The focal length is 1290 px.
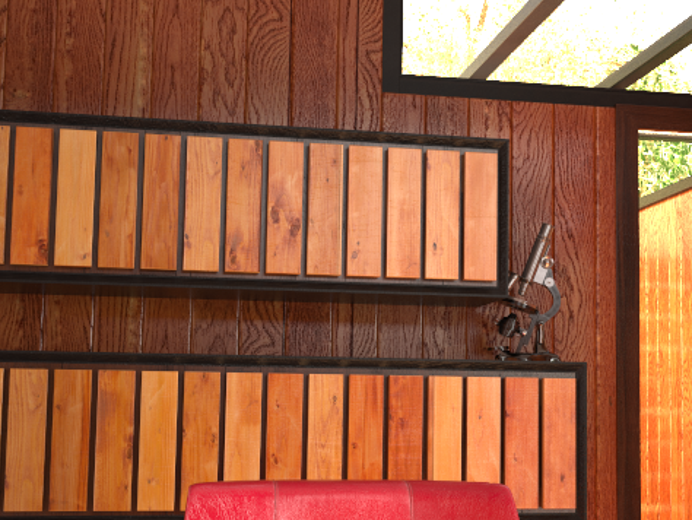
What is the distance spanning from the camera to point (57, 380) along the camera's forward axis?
9.56 feet

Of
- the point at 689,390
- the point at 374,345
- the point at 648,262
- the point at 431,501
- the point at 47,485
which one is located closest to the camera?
the point at 431,501

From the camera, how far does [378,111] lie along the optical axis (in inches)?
135

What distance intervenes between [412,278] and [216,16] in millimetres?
889

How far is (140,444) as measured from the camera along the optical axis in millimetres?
2924

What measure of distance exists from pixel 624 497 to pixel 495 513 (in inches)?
52.8

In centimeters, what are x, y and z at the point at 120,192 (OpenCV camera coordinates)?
(-51, -15, 298)

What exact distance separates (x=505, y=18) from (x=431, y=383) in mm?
1098

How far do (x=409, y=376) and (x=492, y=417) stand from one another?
22 cm

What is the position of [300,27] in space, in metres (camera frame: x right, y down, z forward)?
(-0.12, -0.61, 3.42)

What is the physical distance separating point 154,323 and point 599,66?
4.58 ft

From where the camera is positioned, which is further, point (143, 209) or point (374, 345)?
point (374, 345)

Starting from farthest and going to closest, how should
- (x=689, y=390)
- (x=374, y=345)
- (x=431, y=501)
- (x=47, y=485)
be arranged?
(x=689, y=390) → (x=374, y=345) → (x=47, y=485) → (x=431, y=501)

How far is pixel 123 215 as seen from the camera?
2977mm

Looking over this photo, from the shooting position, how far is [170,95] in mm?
3347

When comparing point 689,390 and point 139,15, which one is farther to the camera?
point 689,390

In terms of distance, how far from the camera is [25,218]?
295 centimetres

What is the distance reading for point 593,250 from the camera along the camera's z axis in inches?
136

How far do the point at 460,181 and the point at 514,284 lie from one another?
30 centimetres

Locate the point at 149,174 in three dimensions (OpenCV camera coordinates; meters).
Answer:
(-0.45, -0.19, 3.00)

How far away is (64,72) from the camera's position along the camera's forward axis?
10.9 feet

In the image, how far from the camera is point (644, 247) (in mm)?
5272

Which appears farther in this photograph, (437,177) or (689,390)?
(689,390)
